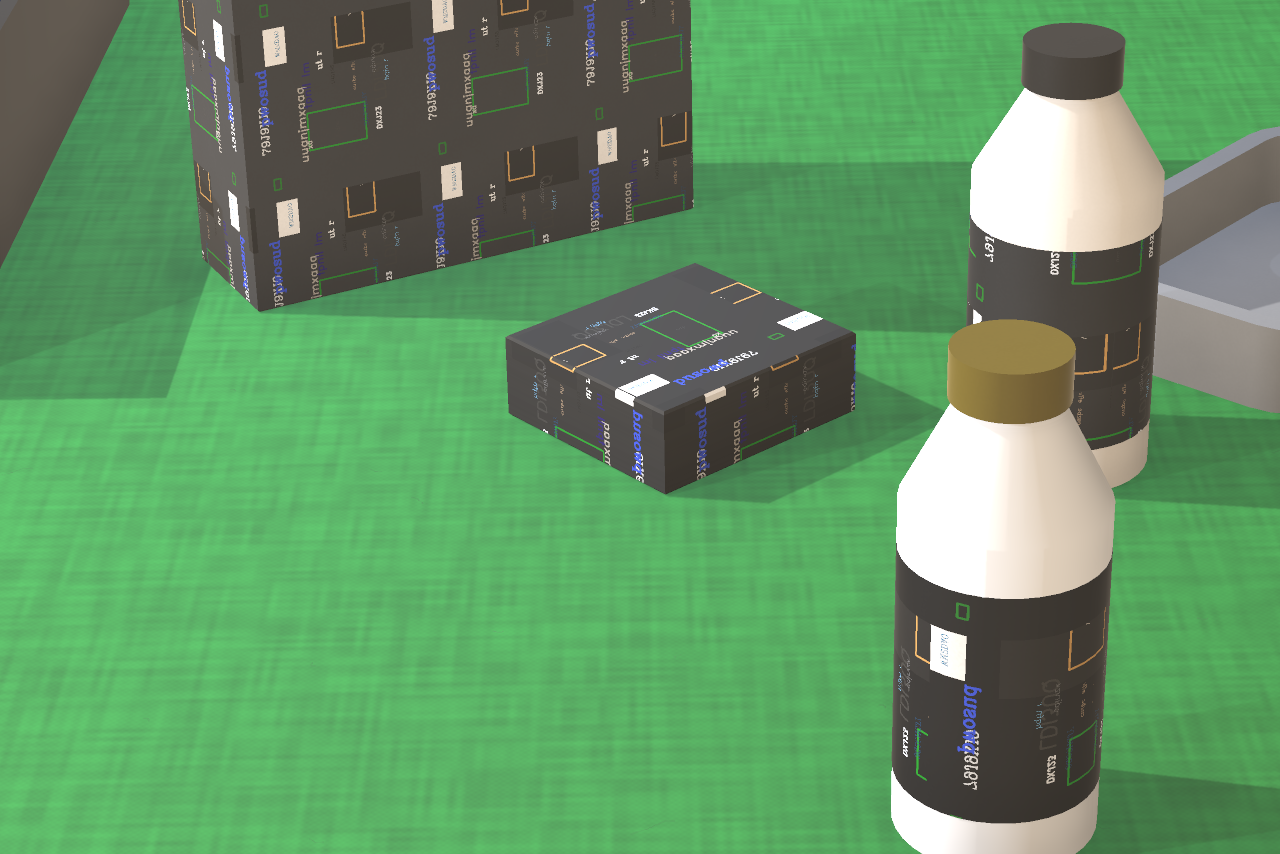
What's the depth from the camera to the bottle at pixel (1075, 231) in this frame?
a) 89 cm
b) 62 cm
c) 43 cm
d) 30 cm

a

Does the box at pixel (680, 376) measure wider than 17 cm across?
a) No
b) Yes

a

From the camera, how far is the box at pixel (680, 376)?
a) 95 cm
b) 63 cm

a

